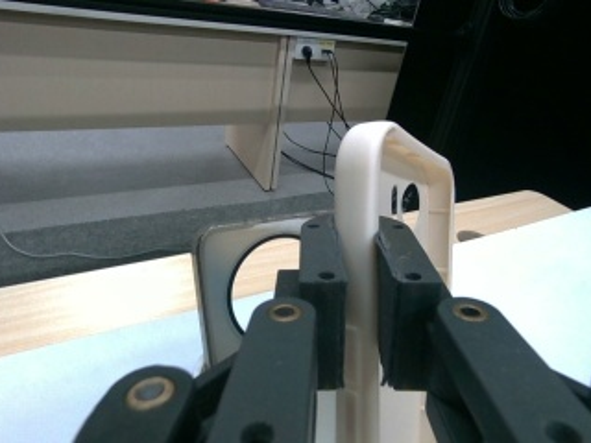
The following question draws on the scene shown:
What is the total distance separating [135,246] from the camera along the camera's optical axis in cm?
142.5

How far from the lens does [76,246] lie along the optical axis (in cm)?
139.5

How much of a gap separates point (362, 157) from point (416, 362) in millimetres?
50

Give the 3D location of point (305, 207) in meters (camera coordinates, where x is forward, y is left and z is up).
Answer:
(1.770, -0.048, 0.061)

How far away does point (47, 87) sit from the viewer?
4.272 ft

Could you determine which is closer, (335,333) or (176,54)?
(335,333)

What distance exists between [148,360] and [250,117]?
4.682ft

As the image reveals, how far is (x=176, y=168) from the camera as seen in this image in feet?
6.31

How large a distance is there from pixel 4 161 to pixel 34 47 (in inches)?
31.79

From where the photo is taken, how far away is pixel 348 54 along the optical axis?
1.56 m

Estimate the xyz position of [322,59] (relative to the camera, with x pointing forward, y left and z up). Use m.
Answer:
(1.533, -0.105, 0.620)

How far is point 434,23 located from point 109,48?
3.393ft

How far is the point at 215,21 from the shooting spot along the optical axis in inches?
40.95

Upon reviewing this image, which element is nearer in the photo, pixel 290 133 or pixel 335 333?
pixel 335 333

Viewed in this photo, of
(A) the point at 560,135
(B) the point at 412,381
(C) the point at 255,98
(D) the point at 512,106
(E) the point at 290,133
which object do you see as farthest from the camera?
(E) the point at 290,133

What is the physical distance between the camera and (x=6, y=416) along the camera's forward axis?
0.791 feet

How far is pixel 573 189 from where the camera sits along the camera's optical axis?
42.48 inches
